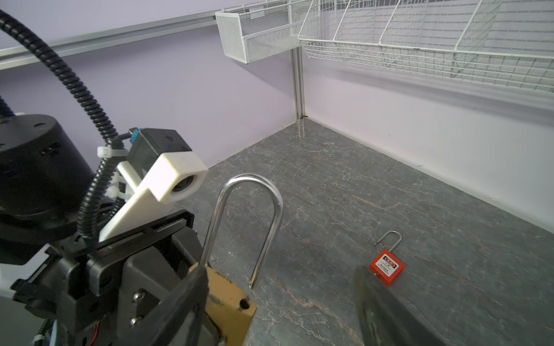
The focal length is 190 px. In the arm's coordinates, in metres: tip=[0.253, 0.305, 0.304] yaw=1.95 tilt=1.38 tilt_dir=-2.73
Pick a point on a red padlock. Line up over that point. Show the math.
Red padlock: pixel (387, 267)
Going straight down, the gripper lands: below the picture
Offset right in the picture ≈ 0.155 m
Offset up in the picture ≈ 0.124 m
Picture right, in the arm's axes = (cos(yaw), sin(yaw)) = (cos(1.95), sin(1.95)) = (-0.370, 0.929)
Picture up, in the arm's axes = (-sin(yaw), cos(yaw)) = (-0.929, -0.370)
Move = offset right * picture right + offset up * picture up = 0.155 * (-0.370, 0.929) + 0.124 * (-0.929, -0.370) = (-0.173, 0.098) m
New position = tip + move = (0.253, 0.305) + (-0.173, 0.098) = (0.080, 0.403) m
Length of the move = sqrt((-0.173)^2 + 0.098^2) = 0.199 m
Already lined up (within 0.02 m)? 0.199 >= 0.02, so no
